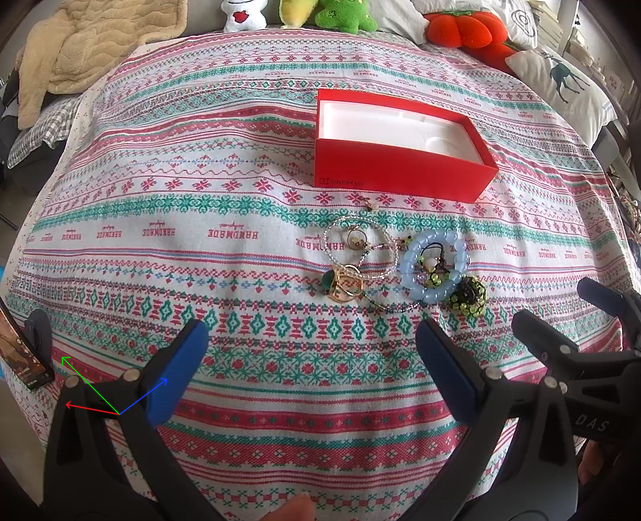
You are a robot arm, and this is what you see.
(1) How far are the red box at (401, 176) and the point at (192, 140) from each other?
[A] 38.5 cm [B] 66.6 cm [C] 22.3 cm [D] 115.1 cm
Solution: [C] 22.3 cm
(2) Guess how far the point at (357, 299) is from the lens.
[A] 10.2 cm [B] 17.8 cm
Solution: [B] 17.8 cm
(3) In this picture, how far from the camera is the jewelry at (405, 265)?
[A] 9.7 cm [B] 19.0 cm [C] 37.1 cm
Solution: [B] 19.0 cm
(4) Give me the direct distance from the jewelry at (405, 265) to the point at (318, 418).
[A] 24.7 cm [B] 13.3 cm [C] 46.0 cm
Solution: [B] 13.3 cm
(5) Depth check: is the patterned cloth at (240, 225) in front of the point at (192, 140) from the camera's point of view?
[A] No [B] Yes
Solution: [B] Yes
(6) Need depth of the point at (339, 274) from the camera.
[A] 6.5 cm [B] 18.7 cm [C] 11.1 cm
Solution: [B] 18.7 cm
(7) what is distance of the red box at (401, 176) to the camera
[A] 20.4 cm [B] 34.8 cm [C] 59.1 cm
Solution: [A] 20.4 cm
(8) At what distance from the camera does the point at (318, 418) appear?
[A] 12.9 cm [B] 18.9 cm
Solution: [A] 12.9 cm
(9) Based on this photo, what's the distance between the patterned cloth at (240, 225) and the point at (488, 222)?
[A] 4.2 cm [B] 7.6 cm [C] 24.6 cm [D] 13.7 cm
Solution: [C] 24.6 cm
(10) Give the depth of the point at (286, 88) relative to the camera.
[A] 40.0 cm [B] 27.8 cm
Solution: [B] 27.8 cm
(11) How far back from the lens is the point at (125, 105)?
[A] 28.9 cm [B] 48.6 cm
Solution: [A] 28.9 cm
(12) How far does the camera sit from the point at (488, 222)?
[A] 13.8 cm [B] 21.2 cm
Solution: [B] 21.2 cm
